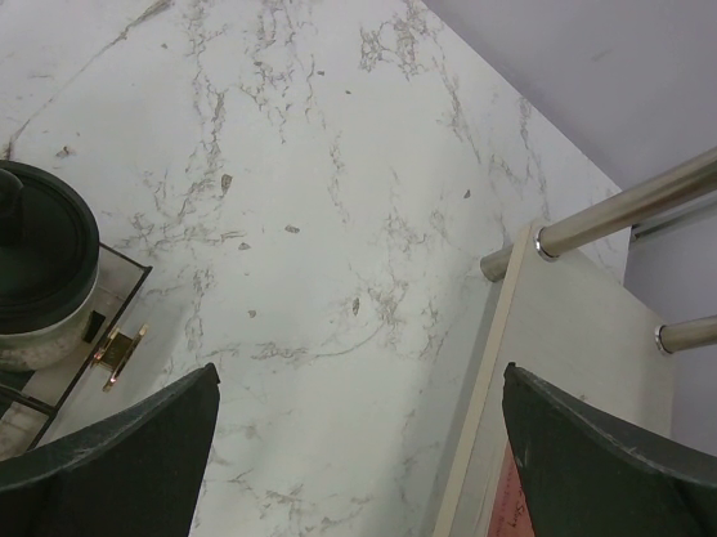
Along where the gripper points, the separation between its tips and the black-lidded jar at <26, 228> is 5.9 cm.
To reach the black-lidded jar at <26, 228>, the hand has to go left.
